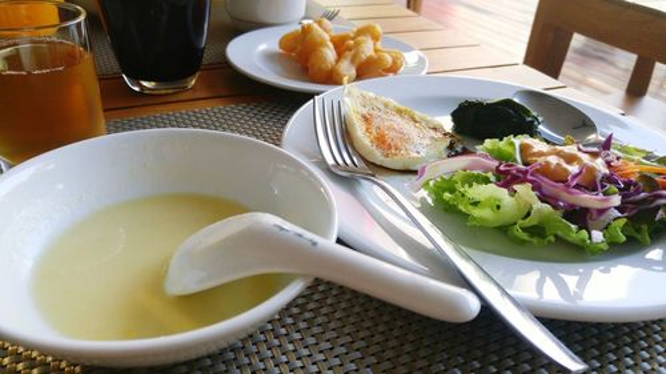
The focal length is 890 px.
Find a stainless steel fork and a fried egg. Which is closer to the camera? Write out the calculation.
Stainless steel fork: at (436, 237), depth ≈ 41.1 cm
Fried egg: at (394, 132), depth ≈ 53.6 cm
Depths: 41.1 < 53.6
Closer to the camera: stainless steel fork
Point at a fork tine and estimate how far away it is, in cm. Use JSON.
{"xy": [321, 132], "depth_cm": 51.2}
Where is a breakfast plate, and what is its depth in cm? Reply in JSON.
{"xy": [285, 69], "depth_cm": 64.0}
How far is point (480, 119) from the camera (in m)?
0.551
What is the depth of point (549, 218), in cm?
43.7
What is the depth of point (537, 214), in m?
0.438
